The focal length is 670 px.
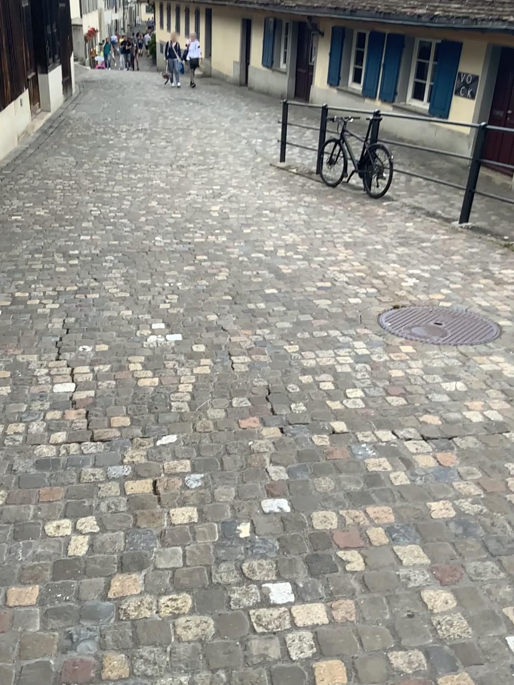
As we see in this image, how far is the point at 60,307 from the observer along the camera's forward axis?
13.8ft

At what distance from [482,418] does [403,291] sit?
1847 millimetres

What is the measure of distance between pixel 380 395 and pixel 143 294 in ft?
6.25

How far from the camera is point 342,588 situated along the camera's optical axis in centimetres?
200

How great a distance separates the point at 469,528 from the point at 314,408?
98 cm

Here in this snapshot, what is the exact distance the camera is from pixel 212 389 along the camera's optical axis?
3.23 metres

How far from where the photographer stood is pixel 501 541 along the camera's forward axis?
2.20m

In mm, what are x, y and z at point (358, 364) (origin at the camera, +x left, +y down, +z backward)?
(-535, 113, -3559)

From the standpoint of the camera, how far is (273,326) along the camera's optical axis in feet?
13.3

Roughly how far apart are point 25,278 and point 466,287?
3.13 metres

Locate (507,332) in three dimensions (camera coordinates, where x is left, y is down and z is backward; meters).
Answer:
(-1.51, -0.06, -4.07)

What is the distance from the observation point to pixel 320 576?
6.72 feet

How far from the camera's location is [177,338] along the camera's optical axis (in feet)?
12.6

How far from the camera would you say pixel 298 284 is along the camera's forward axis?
469 cm

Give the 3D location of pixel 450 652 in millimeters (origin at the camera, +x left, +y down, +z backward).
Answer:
(-505, 809, -1782)

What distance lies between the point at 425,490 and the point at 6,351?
2.33m

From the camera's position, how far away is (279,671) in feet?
5.64
